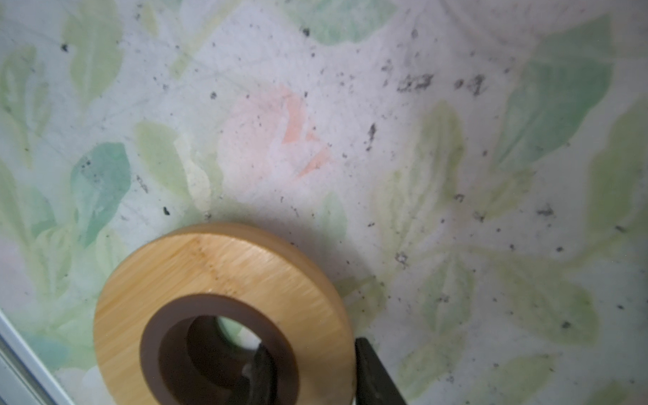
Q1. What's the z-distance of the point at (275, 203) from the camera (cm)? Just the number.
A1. 9.9

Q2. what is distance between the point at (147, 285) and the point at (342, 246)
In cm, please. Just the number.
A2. 7.2

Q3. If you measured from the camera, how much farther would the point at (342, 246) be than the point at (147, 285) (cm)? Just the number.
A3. 2.5

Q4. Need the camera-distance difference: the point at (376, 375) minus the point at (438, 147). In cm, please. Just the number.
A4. -2.6

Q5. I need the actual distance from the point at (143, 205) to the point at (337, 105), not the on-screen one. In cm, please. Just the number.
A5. 9.0

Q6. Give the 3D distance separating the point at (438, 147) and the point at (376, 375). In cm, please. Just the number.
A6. 7.7

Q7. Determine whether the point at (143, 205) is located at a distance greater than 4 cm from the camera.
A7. Yes

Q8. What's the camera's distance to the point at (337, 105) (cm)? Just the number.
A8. 9.2

